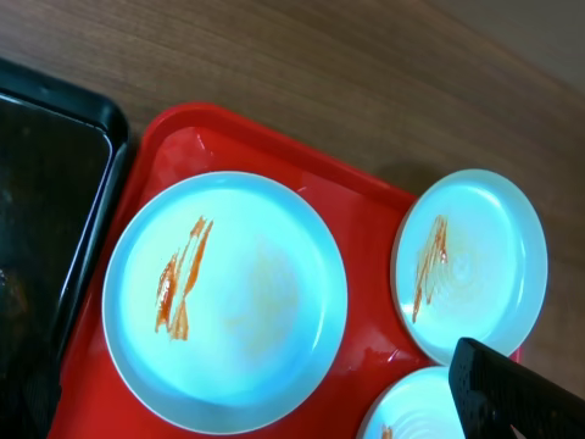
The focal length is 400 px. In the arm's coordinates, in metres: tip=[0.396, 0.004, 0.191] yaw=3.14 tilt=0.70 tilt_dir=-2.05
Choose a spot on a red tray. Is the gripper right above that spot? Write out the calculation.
Red tray: pixel (200, 140)
Spot straight below the gripper: (152, 308)
Gap right in the image ≈ 0.032 m
Gap up in the image ≈ 0.128 m
Image right, in the arm's axes = (cos(yaw), sin(yaw)) = (cos(3.14), sin(3.14)) = (-1.000, 0.002)
Image up, in the arm's axes = (-sin(yaw), cos(yaw)) = (-0.002, -1.000)
Move = gap right * image right + gap up * image up = 0.032 * (-1.000, 0.002) + 0.128 * (-0.002, -1.000) = (-0.032, -0.128) m
New position = tip + move = (0.396, 0.004) + (-0.032, -0.128) = (0.364, -0.124) m
Length of the move = sqrt((-0.032)^2 + (-0.128)^2) = 0.132 m
Lined up (within 0.02 m)? 0.132 >= 0.02, so no
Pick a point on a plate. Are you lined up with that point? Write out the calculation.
Plate: pixel (227, 248)
Spot straight below the gripper: (152, 308)
Gap right in the image ≈ 0.054 m
Gap up in the image ≈ 0.044 m
Image right, in the arm's axes = (cos(yaw), sin(yaw)) = (cos(3.14), sin(3.14)) = (-1.000, 0.002)
Image up, in the arm's axes = (-sin(yaw), cos(yaw)) = (-0.002, -1.000)
Move = gap right * image right + gap up * image up = 0.054 * (-1.000, 0.002) + 0.044 * (-0.002, -1.000) = (-0.054, -0.044) m
New position = tip + move = (0.396, 0.004) + (-0.054, -0.044) = (0.342, -0.040) m
Length of the move = sqrt((-0.054)^2 + (-0.044)^2) = 0.070 m
Lined up (within 0.02 m)? 0.070 >= 0.02, so no
